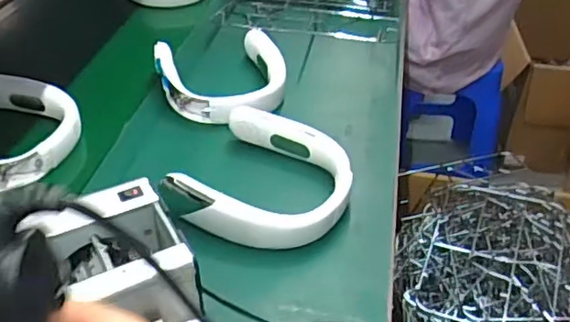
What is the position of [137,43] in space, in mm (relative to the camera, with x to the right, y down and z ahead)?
(-267, -211, 1070)

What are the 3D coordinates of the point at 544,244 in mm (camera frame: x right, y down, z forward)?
(550, 177, 1258)

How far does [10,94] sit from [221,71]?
339mm

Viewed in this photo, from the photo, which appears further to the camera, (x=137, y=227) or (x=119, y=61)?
(x=119, y=61)

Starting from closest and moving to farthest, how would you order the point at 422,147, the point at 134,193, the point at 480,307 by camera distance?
the point at 134,193, the point at 480,307, the point at 422,147

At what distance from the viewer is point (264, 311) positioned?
627 millimetres

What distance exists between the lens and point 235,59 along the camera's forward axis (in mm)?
1072

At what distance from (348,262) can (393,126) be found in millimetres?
303

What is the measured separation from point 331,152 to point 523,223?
0.720 meters

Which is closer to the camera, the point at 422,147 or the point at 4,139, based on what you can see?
the point at 4,139

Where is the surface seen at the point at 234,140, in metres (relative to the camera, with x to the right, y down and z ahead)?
(-0.074, -0.029, 0.859)

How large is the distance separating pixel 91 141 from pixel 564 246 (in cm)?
95.4

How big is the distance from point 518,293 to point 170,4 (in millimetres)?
922

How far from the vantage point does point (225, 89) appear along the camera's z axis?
3.252 feet

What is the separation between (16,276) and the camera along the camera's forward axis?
214 millimetres

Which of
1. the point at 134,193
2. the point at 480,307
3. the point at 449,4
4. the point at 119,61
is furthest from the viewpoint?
the point at 449,4

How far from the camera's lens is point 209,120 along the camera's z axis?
88.9 cm

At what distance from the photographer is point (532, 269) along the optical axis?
1.212 m

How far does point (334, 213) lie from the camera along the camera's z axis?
2.305 feet

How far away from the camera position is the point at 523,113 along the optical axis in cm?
217.4

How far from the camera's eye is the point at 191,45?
1103 mm

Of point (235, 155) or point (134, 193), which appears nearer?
point (134, 193)

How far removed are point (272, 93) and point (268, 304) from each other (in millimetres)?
385
